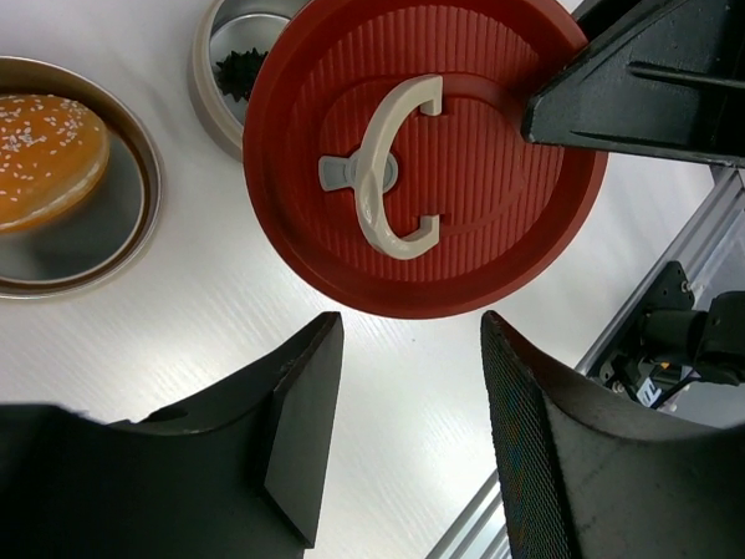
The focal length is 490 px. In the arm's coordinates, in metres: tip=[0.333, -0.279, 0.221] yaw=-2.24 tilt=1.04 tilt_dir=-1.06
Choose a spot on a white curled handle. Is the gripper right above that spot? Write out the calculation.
White curled handle: pixel (421, 92)
Spot straight below the gripper: (365, 318)
Error right in the picture ≈ -0.005 m (measured parallel to the ground, though from here the point appears right of the landing spot)
Error up in the picture ≈ 0.065 m
Picture right, in the arm's axes = (cos(yaw), sin(yaw)) = (cos(-2.24), sin(-2.24)) = (-0.620, -0.784)
Picture up, in the arm's axes = (-sin(yaw), cos(yaw)) = (0.784, -0.620)
Move = error right · picture right + error up · picture up = -0.005 · (-0.620, -0.784) + 0.065 · (0.784, -0.620) = (0.054, -0.036) m
New position = tip + move = (0.333, -0.279) + (0.054, -0.036) = (0.387, -0.315) m
Distance to move = √(0.054² + (-0.036)²) = 0.065 m
Lined up (within 0.02 m)? 0.065 ≥ 0.02, so no
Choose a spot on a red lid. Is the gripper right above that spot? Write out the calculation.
Red lid: pixel (468, 23)
Spot straight below the gripper: (365, 318)
Error right in the picture ≈ 0.007 m
Error up in the picture ≈ 0.086 m
Picture right, in the arm's axes = (cos(yaw), sin(yaw)) = (cos(-2.24), sin(-2.24)) = (-0.620, -0.784)
Picture up, in the arm's axes = (-sin(yaw), cos(yaw)) = (0.784, -0.620)
Move = error right · picture right + error up · picture up = 0.007 · (-0.620, -0.784) + 0.086 · (0.784, -0.620) = (0.063, -0.059) m
New position = tip + move = (0.333, -0.279) + (0.063, -0.059) = (0.396, -0.338) m
Distance to move = √(0.063² + (-0.059)²) = 0.086 m
Lined up (within 0.02 m)? 0.086 ≥ 0.02, so no
